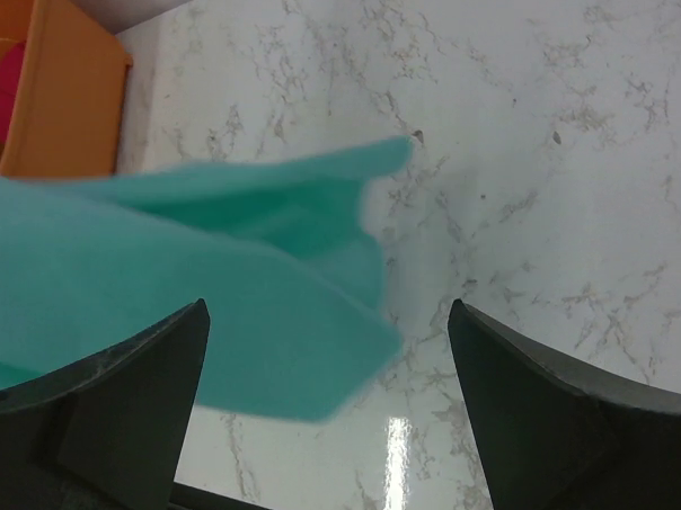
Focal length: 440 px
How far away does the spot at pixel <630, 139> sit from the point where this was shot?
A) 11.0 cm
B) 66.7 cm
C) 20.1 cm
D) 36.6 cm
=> D
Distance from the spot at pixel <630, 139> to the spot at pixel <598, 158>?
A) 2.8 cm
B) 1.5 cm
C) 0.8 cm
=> A
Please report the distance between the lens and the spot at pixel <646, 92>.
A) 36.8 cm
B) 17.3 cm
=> A
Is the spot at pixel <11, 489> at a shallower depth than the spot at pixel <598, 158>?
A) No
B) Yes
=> B
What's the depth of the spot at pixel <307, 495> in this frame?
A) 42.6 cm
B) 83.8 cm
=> A
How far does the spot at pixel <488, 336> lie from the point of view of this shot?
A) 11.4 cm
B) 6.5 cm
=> A
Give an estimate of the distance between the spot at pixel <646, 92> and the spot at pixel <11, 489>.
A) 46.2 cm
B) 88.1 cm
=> A
